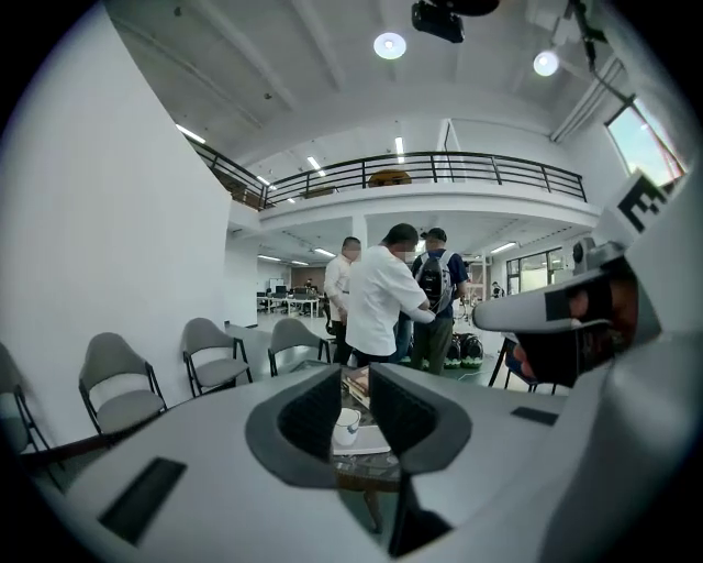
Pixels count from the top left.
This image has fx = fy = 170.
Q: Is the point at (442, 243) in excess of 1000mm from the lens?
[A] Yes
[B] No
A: [A] Yes
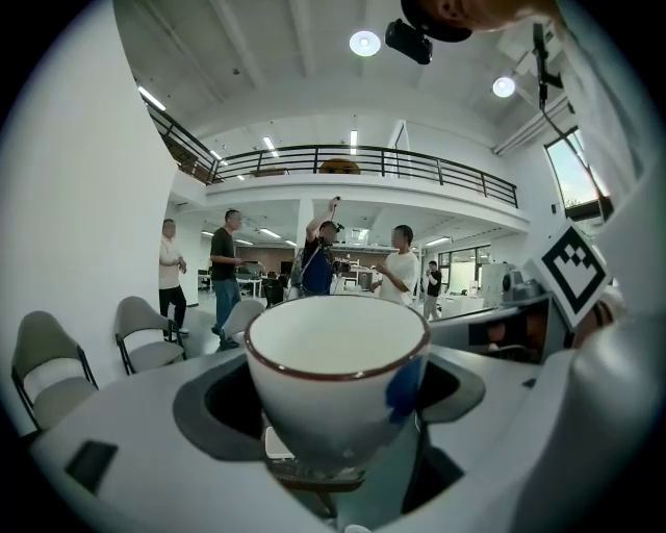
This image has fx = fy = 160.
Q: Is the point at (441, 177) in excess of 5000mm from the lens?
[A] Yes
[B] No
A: [B] No
